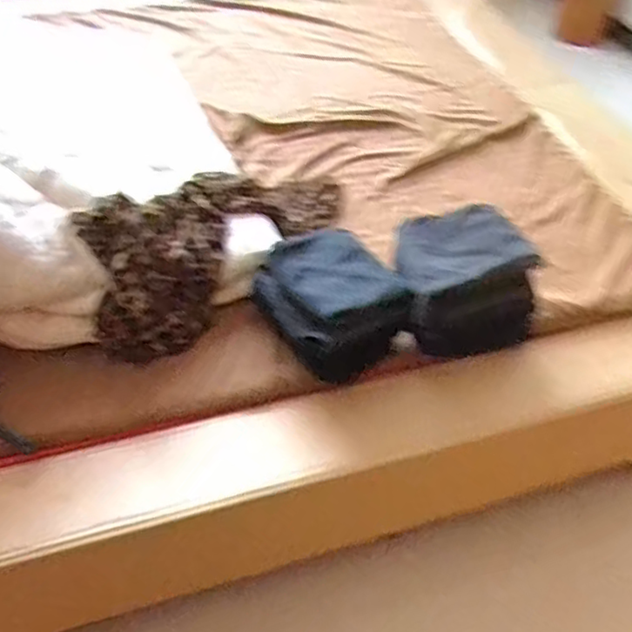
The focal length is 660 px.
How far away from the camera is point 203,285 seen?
136.1 centimetres

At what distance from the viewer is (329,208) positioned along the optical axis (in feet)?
5.53

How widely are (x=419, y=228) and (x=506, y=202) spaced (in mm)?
417

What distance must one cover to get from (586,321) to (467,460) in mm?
427

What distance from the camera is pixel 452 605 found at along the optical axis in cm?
165.7

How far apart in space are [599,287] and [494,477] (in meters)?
0.52

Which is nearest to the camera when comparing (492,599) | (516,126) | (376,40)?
(492,599)

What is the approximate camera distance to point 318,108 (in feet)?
6.90

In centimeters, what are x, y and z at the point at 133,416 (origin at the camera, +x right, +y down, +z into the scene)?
(-35.6, 19.6, 128.5)

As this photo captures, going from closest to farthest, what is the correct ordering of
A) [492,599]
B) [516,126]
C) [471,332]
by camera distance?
[471,332] < [492,599] < [516,126]

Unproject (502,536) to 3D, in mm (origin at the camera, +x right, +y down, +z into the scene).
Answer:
(473, 559, 1668)

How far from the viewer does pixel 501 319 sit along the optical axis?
4.319 feet

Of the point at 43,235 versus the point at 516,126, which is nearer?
the point at 43,235

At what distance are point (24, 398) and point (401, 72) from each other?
1.64 m

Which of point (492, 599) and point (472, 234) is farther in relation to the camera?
point (492, 599)

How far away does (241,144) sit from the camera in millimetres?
1848

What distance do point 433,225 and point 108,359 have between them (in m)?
0.74

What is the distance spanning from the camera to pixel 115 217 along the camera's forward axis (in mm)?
1325

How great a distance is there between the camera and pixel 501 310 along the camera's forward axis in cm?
130.3

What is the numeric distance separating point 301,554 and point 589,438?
0.76 metres

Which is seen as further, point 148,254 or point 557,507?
point 557,507

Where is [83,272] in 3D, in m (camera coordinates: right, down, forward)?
(-0.452, -0.085, 1.278)

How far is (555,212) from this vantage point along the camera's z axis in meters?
1.69
